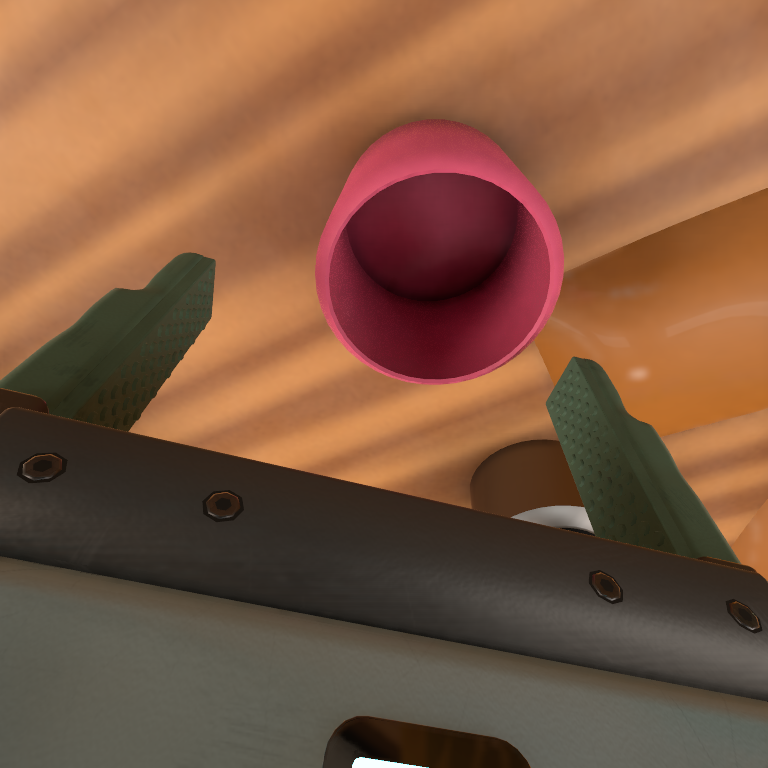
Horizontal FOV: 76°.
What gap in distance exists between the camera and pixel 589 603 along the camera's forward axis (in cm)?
6.1

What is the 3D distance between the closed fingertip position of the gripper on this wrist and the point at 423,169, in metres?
0.05

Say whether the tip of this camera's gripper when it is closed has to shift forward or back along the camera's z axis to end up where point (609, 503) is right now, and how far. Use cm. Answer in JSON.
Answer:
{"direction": "back", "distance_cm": 3.6}

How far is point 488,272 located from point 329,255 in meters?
0.10

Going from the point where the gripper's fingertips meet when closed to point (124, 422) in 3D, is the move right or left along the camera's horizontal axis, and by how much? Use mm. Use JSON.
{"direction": "left", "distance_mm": 57}

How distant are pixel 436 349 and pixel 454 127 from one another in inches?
3.23

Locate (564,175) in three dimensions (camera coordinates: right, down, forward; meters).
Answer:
(0.075, -0.087, 0.203)

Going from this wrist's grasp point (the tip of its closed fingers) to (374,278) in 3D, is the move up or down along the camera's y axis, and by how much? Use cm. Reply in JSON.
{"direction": "up", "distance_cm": 3.5}

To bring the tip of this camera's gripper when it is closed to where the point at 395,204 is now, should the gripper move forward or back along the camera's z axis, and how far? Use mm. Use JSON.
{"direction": "forward", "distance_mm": 58}

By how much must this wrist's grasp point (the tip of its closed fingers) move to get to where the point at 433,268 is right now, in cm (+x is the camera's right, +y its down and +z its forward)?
(2.0, -3.9, 7.3)

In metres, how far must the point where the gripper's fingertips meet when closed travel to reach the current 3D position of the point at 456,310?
0.08

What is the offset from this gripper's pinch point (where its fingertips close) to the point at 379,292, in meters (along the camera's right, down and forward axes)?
(-0.005, -0.028, 0.073)

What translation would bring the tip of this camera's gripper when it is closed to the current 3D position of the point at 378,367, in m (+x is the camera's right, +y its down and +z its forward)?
(-0.005, 0.009, 0.021)

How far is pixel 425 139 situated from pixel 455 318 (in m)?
0.08

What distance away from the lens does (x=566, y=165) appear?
0.20 metres

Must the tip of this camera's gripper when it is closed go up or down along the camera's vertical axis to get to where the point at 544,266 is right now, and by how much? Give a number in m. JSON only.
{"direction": "up", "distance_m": 0.026}

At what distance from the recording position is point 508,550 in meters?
0.07

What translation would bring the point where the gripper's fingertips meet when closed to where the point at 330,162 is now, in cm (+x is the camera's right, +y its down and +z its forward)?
(-2.5, -7.8, 5.2)

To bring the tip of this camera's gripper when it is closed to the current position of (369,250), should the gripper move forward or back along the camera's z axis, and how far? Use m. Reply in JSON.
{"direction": "forward", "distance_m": 0.070}

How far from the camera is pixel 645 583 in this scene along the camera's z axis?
6.7cm
